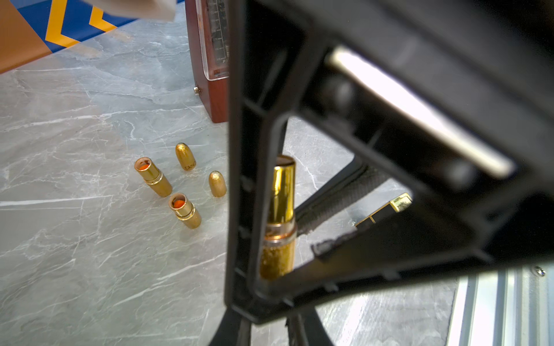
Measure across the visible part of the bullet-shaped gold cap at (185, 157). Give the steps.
Real size ≈ 3.8 cm
Edge pixels: (178, 143), (191, 169)
Apparent size = √((191 - 178)² + (169 - 143)²) = 29 px
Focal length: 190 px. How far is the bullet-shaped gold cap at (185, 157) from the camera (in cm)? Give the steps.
Distance from the camera = focal length × real size / apparent size = 190 × 3.8 / 29 = 24.9 cm
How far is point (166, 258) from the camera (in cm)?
21.1
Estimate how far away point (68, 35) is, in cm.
39.6
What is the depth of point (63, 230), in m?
0.216
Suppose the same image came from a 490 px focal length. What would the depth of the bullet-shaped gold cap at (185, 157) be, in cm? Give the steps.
Distance from the camera = focal length × real size / apparent size = 490 × 3.8 / 29 = 64.2 cm
